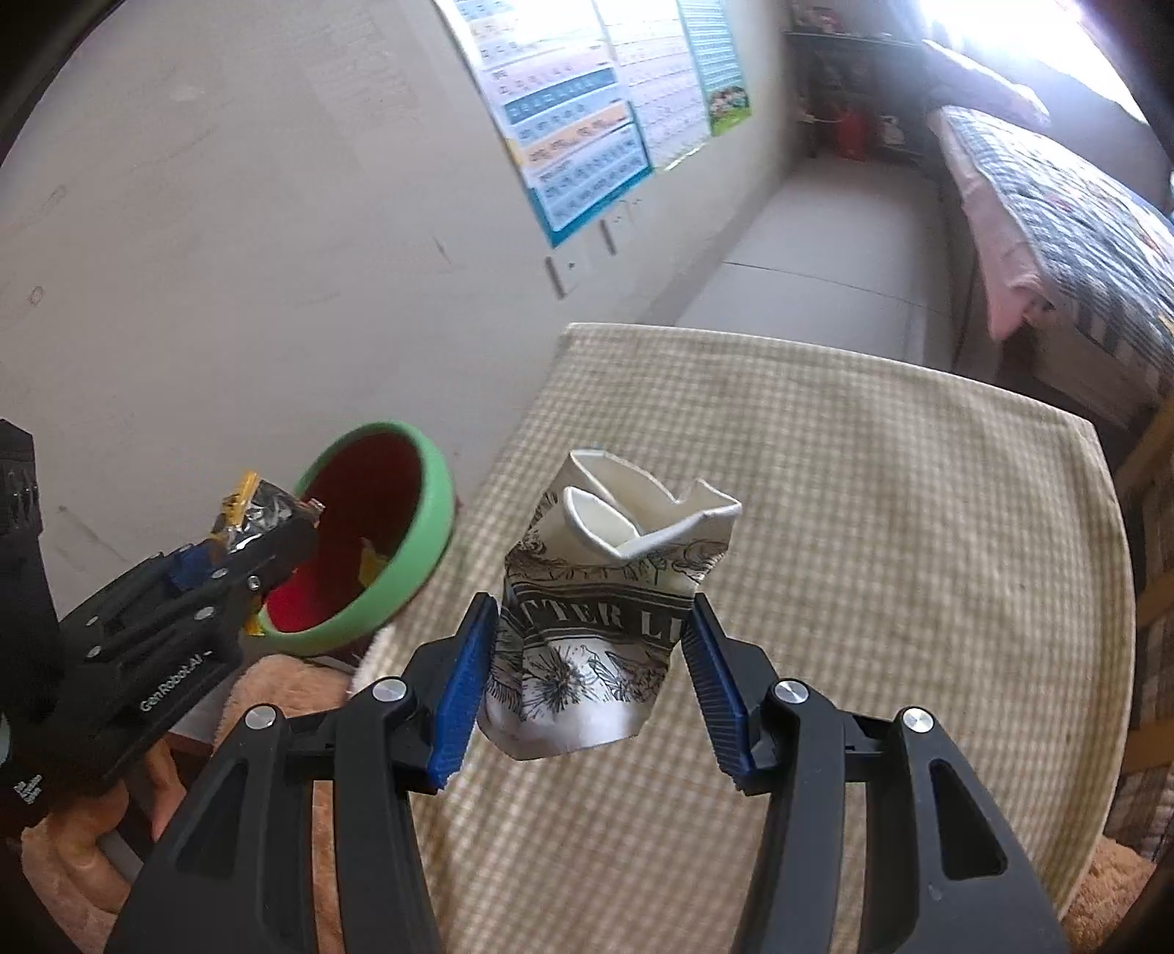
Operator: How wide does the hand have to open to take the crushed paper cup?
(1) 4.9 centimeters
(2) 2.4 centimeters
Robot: (1)
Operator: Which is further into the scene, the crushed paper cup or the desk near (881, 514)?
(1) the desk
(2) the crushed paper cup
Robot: (1)
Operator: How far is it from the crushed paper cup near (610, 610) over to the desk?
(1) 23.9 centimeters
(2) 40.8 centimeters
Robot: (1)
